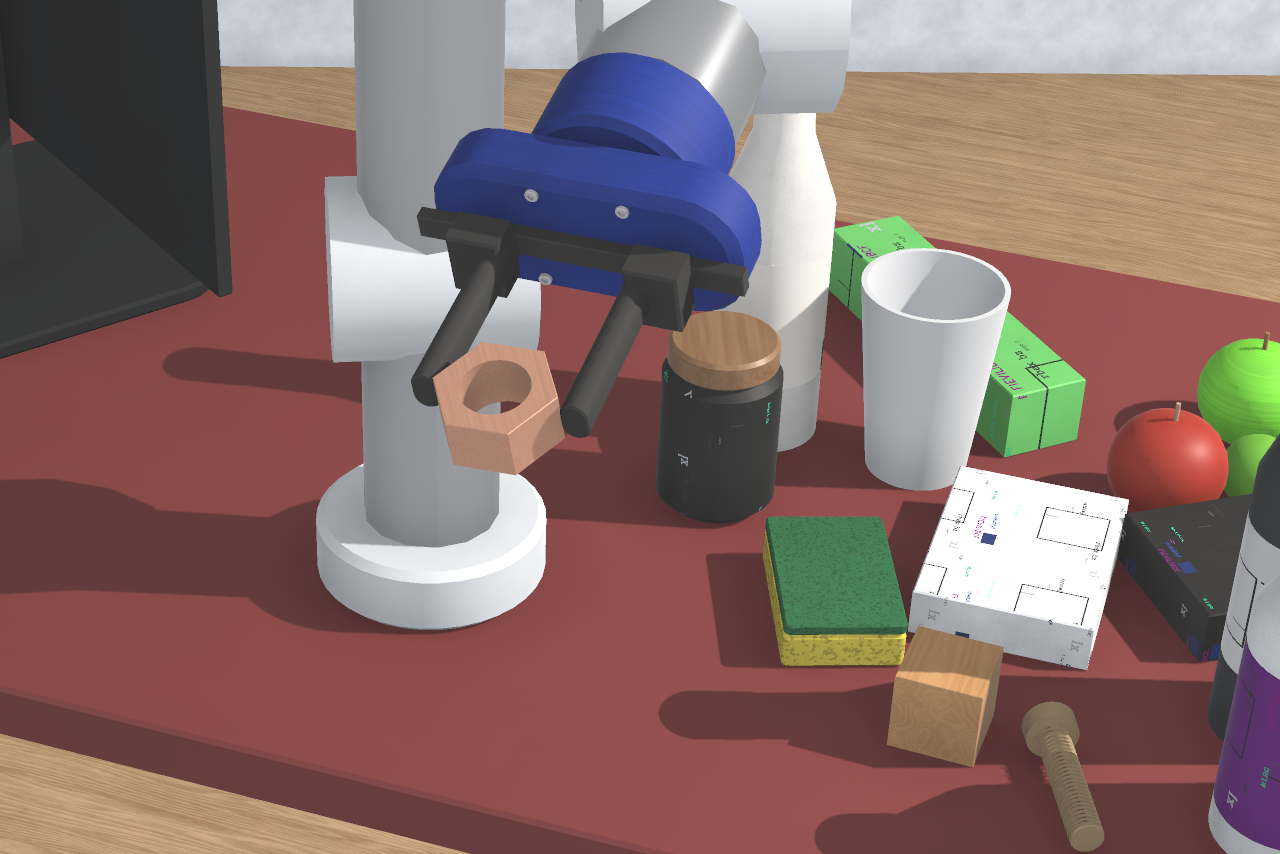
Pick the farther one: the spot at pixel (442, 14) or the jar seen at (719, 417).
The jar seen at (719, 417)
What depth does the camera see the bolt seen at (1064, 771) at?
Roughly 1.14 meters
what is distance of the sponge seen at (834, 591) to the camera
Roughly 1.24 meters
